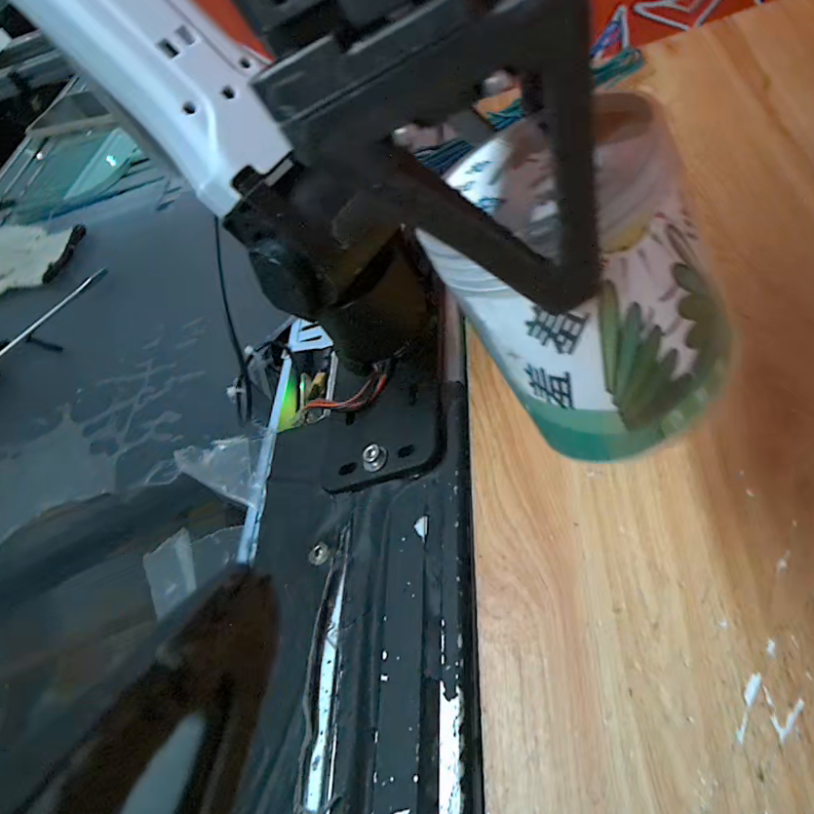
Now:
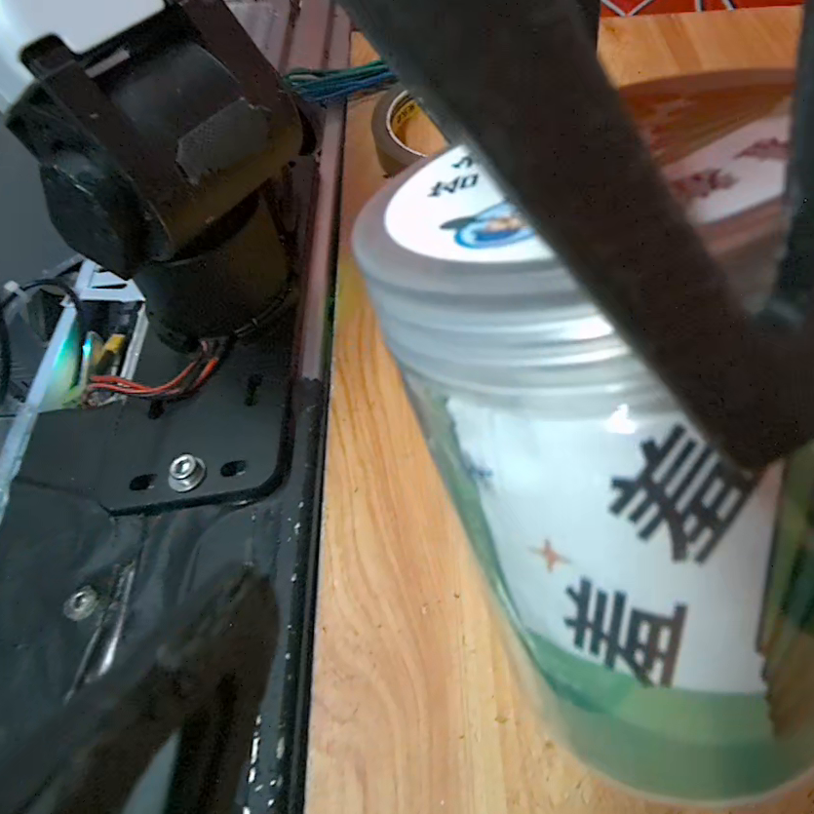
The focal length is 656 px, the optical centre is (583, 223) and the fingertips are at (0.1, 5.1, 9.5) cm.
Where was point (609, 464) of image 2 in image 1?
[523, 317]
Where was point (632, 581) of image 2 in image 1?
[559, 364]
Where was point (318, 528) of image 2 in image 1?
[469, 487]
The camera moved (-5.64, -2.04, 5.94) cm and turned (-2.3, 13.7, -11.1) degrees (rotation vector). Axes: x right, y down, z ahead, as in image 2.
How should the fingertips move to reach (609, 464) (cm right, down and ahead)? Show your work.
Match in image 1: (523, 317)
Lens distortion: small
Without the rotation = (523, 317) rotated by (2.3, -13.7, 11.1) degrees = (344, 265)
Parallax in x = 344 - 609 = -265 px
Pixels from centre = 344 - 583 = -239 px
Depth = (focal length * move right - pixels from centre * move ahead) / parallax = (656 * (-5.64) - (-239) * 5.94) / (-265) = (-3699.84 - (-1419.66)) / (-265) = -2280.18 / (-265) = 8.6 cm
Right of the camera ~ 0.3 cm
Down from the camera ~ 2.9 cm
From the fingertips = (right, down, depth) - fingertips = (0.3, 2.9, 8.6) - (0.1, 5.1, 9.5) = (0.2, -2.2, -0.9) cm
Between the fingers? no
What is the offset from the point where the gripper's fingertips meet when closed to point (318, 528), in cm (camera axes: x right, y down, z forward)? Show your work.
Match in image 1: (469, 487)
Lens distortion: small
Without the rotation = (469, 487) rotated by (2.3, -13.7, 11.1) degrees = (250, 433)
Parallax in y = 433 - 528 = -95 px
Pixels from centre = 433 - 223 = 210 px
Depth = (focal length * move down - pixels from centre * move ahead) / parallax = (656 * (-2.04) - 210 * 5.94) / (-95) = (-1338.24 - 1247.4) / (-95) = -2585.64 / (-95) = 27.2 cm
Right of the camera ~ -11.0 cm
Down from the camera ~ 11.9 cm
From the fingertips = (right, down, depth) - fingertips = (-11.0, 11.9, 27.2) - (0.1, 5.1, 9.5) = (-11.1, 6.8, 17.7) cm
Between the fingers? no
